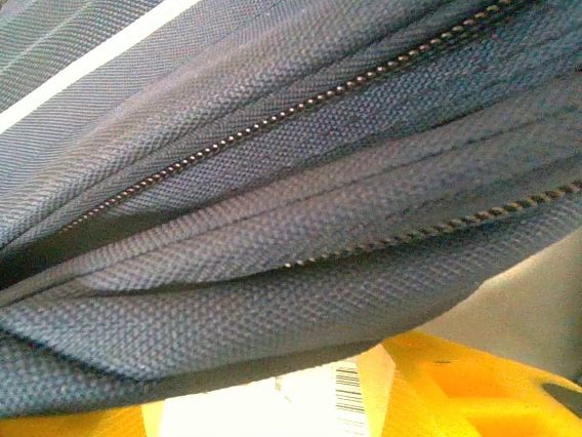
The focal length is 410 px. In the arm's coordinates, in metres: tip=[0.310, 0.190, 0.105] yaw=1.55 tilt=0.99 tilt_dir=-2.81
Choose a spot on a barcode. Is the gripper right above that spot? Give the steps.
Barcode: at (348, 394)
Spot straight below the gripper: (262, 344)
Offset right in the picture ≈ -0.006 m (measured parallel to the ground, though from here the point appears right of the landing spot)
Offset up in the picture ≈ -0.012 m
Picture right, in the arm's axes = (cos(yaw), sin(yaw)) = (cos(1.55), sin(1.55)) = (0.021, 1.000)
Picture up, in the arm's axes = (-sin(yaw), cos(yaw)) = (-1.000, 0.021)
Move = offset right · picture right + offset up · picture up = -0.006 · (0.021, 1.000) + (-0.012) · (-1.000, 0.021) = (0.012, -0.006) m
Target = tip + move = (0.310, 0.190) + (0.012, -0.006) = (0.322, 0.184) m
Length of the move = √(0.012² + (-0.006)²) = 0.013 m
Lined up (within 0.02 m)? 0.013 < 0.02, so yes
